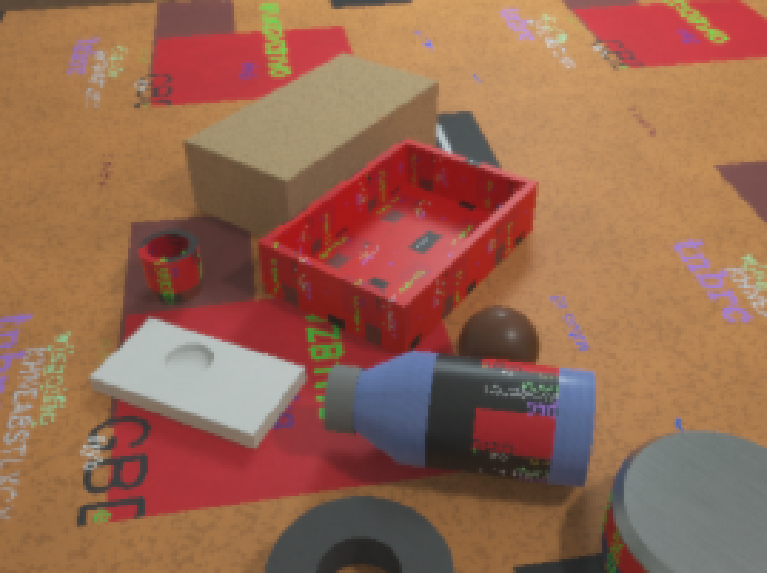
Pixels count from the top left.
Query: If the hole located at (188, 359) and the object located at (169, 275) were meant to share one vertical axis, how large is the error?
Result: 72 mm
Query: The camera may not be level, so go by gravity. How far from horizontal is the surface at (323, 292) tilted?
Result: 90 deg
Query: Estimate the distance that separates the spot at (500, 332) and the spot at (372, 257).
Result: 124 mm
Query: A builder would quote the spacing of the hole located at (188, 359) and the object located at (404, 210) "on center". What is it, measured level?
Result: 144 mm
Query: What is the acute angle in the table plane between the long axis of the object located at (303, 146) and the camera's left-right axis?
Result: 54 deg
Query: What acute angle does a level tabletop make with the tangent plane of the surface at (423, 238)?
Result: 0 deg
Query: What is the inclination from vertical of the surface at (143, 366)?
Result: 90 deg
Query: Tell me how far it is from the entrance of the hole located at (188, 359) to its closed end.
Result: 5 mm
